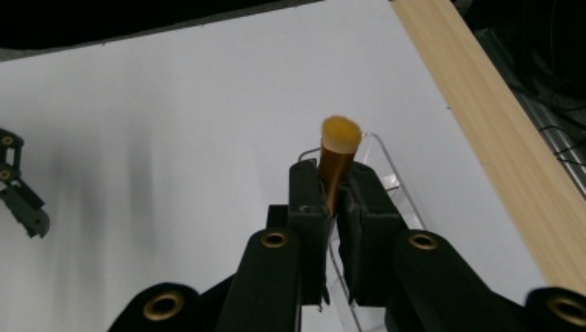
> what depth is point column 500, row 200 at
That's 331 mm.
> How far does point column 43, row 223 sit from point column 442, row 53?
It comes to 465 mm.
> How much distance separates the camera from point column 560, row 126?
Approximately 1247 mm.
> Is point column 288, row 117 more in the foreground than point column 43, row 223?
nope
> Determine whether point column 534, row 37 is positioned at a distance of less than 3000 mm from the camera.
yep
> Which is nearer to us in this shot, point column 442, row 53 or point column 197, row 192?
Point column 197, row 192 is nearer the lens.
